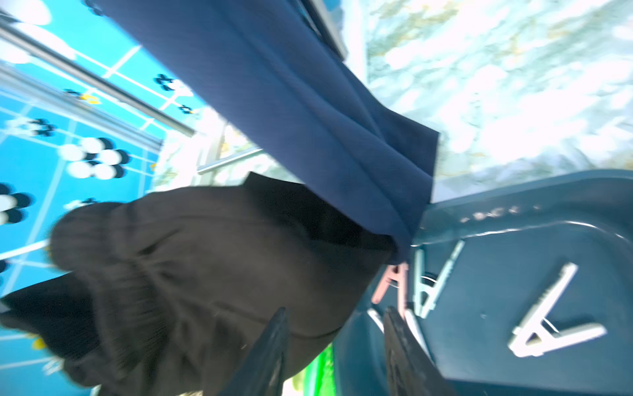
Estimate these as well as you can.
To reach the white pin at pixel <546, 302>, does the pinkish-tan pin at pixel <387, 280> need to go left or right, judging by the image?
Right.
gripper right or left of the mint pin at pixel <417, 288>?
Left.
